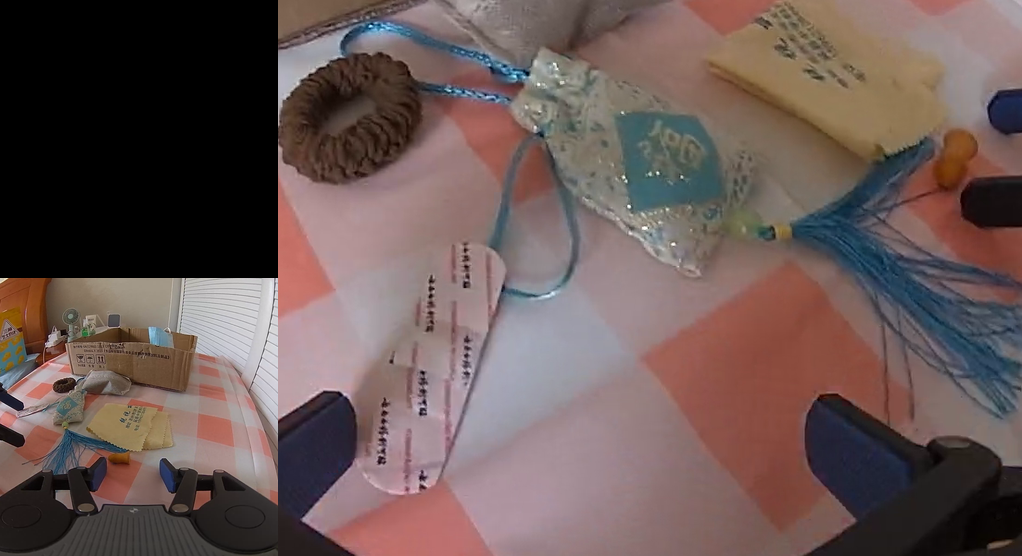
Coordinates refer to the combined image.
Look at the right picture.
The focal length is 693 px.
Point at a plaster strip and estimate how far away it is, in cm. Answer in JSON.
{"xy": [427, 370], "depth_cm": 16.2}
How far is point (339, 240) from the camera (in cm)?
18.1
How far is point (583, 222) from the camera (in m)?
0.192
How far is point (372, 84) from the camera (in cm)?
20.2
